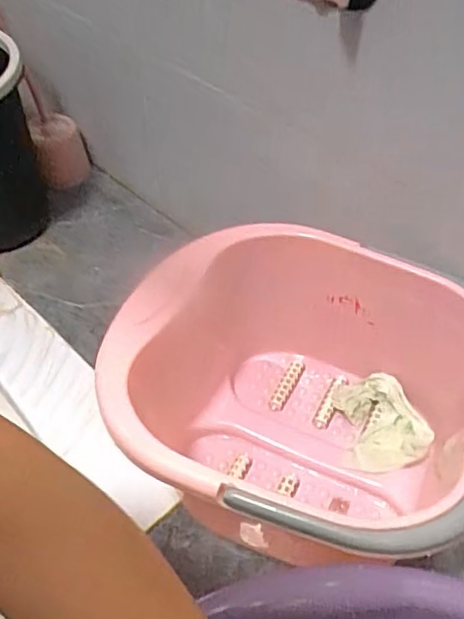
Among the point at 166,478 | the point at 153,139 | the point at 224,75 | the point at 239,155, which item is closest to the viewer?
the point at 166,478

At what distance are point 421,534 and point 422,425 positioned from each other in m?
0.283

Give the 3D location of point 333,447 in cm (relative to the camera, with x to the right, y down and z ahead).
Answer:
(12.5, 17.0, 65.8)

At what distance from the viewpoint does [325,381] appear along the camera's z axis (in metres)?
0.713

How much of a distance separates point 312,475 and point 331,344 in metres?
0.178

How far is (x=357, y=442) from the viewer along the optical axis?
65.6cm

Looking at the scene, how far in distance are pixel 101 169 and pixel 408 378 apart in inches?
31.40

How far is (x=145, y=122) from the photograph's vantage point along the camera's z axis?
41.94 inches

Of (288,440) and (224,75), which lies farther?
(224,75)

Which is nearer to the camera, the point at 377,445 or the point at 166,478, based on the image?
the point at 166,478

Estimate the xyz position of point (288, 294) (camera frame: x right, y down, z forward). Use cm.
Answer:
(7.2, -1.9, 70.0)

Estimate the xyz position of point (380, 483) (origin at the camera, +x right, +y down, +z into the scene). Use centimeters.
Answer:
(17.1, 20.0, 60.8)

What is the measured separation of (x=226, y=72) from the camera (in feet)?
2.556

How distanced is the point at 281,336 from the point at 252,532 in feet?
0.894

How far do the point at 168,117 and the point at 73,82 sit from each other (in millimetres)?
197

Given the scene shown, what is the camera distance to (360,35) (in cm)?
53.4

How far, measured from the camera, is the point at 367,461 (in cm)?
63.3

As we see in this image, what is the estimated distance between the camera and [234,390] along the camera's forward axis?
72.8cm

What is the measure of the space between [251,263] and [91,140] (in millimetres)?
627

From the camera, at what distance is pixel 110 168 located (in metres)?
1.174

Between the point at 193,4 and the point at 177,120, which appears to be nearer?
the point at 193,4

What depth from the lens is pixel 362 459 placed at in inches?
25.12

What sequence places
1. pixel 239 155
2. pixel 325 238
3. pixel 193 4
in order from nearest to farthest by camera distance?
pixel 325 238 → pixel 193 4 → pixel 239 155
